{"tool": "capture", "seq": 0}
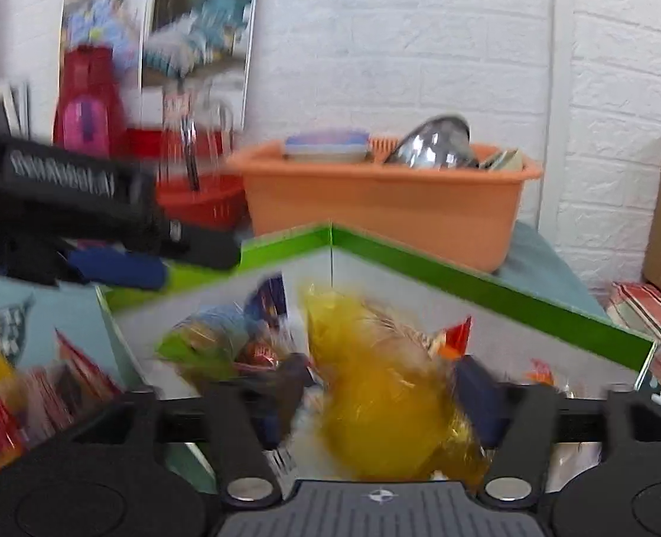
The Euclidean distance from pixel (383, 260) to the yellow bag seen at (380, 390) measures 0.219m.
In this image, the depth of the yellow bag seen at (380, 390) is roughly 0.127m.
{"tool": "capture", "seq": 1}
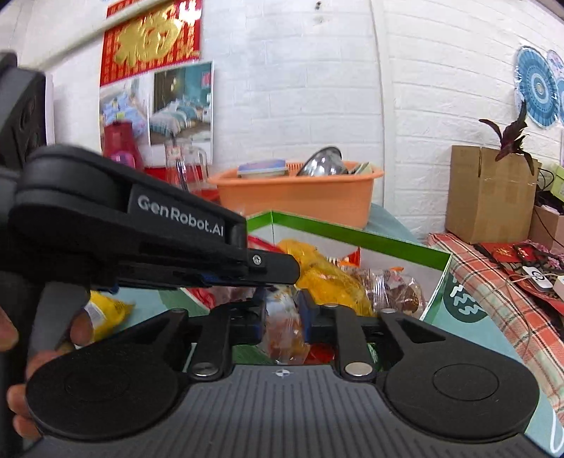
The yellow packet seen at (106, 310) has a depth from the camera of 0.233m.
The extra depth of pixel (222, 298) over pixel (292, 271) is 0.065m.
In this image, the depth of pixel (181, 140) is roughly 0.597m.
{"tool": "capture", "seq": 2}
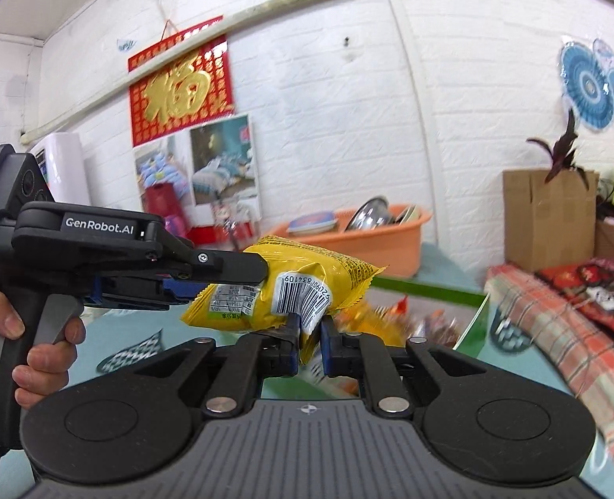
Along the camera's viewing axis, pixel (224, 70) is 0.669m out.
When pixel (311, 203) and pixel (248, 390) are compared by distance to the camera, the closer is pixel (248, 390).
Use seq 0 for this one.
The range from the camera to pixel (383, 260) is 0.341m.
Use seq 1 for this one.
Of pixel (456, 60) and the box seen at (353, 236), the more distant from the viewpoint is pixel (456, 60).
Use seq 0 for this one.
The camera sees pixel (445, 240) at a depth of 0.402m.
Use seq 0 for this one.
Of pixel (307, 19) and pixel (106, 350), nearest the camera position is pixel (106, 350).
